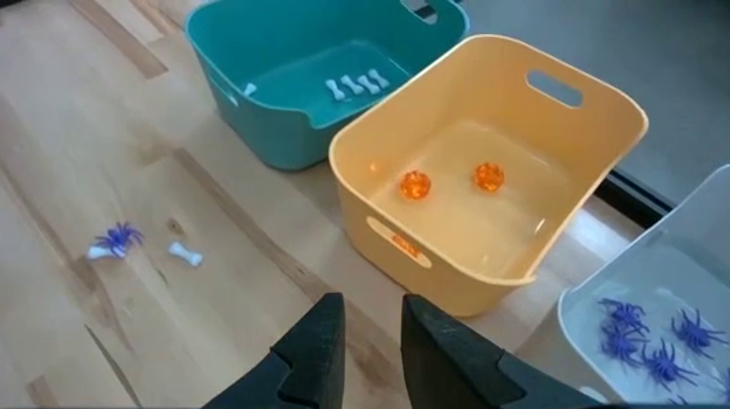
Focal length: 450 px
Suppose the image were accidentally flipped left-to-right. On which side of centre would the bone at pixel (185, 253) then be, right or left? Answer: right
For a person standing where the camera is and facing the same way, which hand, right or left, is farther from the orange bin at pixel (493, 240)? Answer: left
